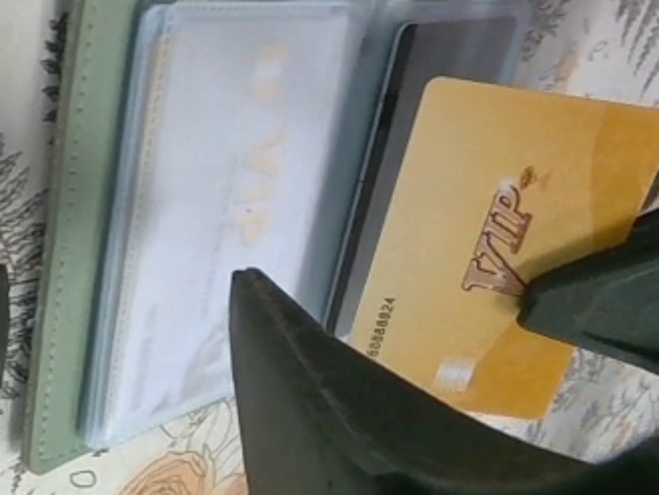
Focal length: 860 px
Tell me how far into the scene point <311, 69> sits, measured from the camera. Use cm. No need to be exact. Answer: 18 cm
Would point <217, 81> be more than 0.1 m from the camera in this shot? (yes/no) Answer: Yes
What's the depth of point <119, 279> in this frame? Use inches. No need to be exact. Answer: 6 in
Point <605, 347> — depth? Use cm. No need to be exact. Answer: 22 cm
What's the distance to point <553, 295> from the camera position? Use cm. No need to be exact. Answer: 21 cm
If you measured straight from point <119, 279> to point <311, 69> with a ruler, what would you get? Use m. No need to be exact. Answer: 0.06 m
